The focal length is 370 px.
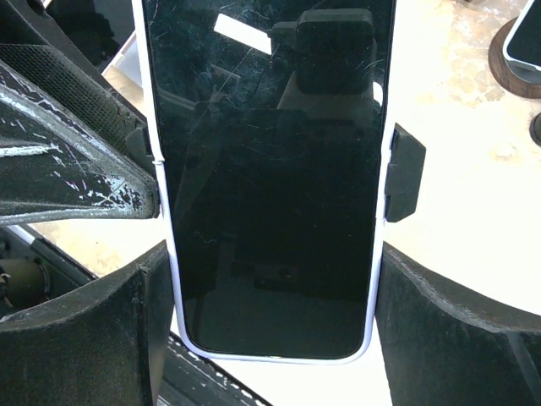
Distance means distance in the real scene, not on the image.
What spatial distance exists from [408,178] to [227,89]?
61 mm

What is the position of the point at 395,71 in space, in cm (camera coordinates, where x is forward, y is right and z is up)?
(10.2, 3.5, 3.7)

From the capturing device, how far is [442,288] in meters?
0.091

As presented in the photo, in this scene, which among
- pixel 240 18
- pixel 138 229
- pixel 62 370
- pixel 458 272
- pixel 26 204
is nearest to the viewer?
pixel 62 370

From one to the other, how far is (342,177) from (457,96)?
34.9 centimetres

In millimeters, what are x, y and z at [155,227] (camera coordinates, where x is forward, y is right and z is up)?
(434, -134, -28)

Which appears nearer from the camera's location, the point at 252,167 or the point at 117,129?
the point at 252,167

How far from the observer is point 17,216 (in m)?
0.120

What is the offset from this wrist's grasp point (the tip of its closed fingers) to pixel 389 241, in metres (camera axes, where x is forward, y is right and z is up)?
(0.238, 0.125, -0.023)

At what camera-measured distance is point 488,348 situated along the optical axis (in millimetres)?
62

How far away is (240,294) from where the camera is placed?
5.23 inches

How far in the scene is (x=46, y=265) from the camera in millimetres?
440

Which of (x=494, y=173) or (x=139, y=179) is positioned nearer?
(x=139, y=179)

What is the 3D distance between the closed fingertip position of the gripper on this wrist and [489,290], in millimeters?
318

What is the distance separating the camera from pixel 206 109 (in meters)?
0.110

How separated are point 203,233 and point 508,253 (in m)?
0.362

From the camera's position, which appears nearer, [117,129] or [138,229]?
[117,129]

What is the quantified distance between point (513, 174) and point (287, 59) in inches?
14.50

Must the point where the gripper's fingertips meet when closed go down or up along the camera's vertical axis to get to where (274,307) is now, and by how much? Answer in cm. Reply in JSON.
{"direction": "down", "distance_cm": 2.1}

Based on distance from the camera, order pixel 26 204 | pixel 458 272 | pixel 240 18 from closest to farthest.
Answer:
pixel 240 18
pixel 26 204
pixel 458 272

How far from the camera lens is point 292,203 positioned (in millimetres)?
118

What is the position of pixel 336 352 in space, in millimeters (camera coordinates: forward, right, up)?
(139, 26, -57)

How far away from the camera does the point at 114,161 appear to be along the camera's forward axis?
0.373 feet

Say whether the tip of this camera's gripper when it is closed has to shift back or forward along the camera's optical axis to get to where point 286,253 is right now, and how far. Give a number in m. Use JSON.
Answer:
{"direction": "back", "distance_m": 0.024}

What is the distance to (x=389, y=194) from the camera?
0.115 m

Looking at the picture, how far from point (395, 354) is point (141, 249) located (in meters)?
0.375

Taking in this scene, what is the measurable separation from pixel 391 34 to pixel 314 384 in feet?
1.219
